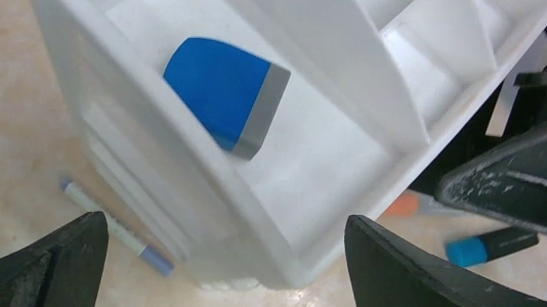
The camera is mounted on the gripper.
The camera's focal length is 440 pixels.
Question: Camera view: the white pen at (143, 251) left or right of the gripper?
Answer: left

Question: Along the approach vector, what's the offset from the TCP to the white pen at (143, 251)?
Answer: 112 millimeters

